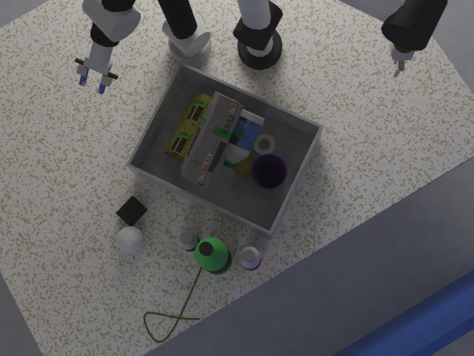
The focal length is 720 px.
the depth at the roll of tape at (266, 138) (cm)? Leave out the unit.
=> 190
Width of the bottle at (249, 258) please. Answer in cm. Leave out the unit.
=> 5
In the real world, how long is the box at (211, 139) (cm)? Leave out the unit.
=> 21
